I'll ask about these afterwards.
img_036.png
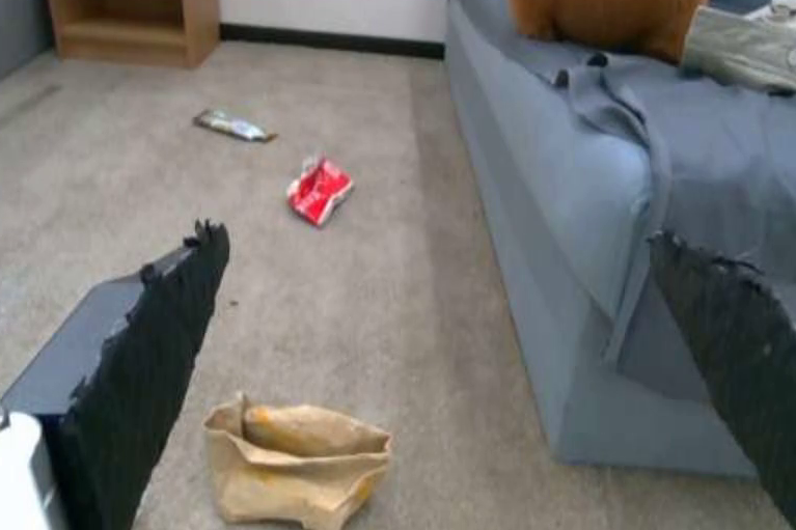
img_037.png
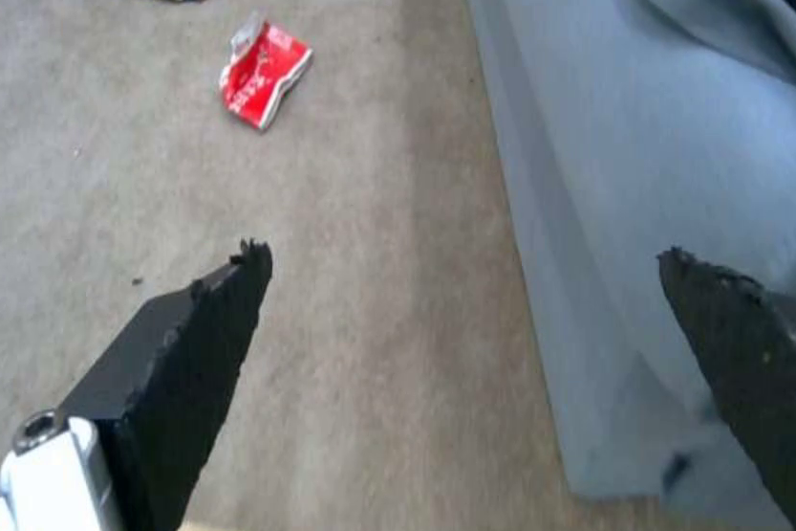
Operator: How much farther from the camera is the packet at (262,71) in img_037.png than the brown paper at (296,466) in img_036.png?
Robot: 7.0 inches.
